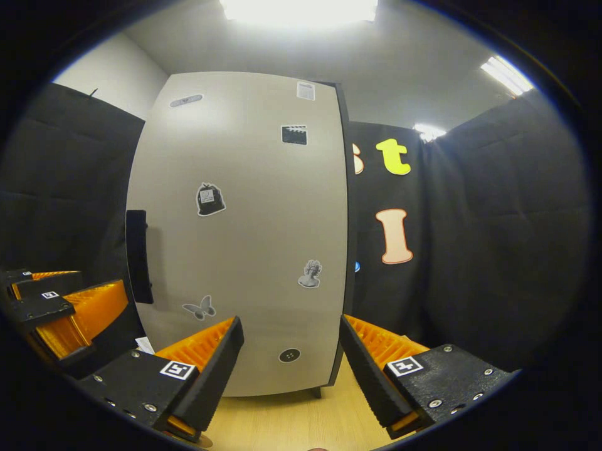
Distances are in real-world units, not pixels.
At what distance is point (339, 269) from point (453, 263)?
84.0 cm

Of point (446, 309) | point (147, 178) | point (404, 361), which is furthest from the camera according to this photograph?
point (446, 309)

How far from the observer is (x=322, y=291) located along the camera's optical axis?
25.2 centimetres

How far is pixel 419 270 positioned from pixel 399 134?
3.042 ft

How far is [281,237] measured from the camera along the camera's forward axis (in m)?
0.236

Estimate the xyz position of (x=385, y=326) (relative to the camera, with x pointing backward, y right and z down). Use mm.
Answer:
(-789, 414, 540)

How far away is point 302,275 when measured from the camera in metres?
0.243

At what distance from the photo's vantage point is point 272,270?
22.7cm

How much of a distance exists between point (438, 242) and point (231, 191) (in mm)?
999

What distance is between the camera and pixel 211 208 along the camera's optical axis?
7.89 inches

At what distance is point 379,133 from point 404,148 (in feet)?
0.600

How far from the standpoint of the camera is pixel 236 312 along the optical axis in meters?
0.199

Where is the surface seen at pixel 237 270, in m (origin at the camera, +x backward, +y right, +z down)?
(-0.207, -0.070, 0.057)

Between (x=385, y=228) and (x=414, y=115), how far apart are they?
3.307 ft

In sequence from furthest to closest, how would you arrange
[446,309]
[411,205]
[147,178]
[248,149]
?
[411,205], [446,309], [248,149], [147,178]

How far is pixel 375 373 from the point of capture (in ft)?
0.216

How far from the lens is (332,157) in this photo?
0.923 feet

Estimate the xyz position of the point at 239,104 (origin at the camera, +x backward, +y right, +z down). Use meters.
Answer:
(-0.224, -0.082, -0.193)

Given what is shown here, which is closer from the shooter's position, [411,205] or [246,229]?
[246,229]

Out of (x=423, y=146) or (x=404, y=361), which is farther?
(x=423, y=146)

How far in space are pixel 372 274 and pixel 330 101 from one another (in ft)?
2.571

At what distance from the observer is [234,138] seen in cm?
21.9
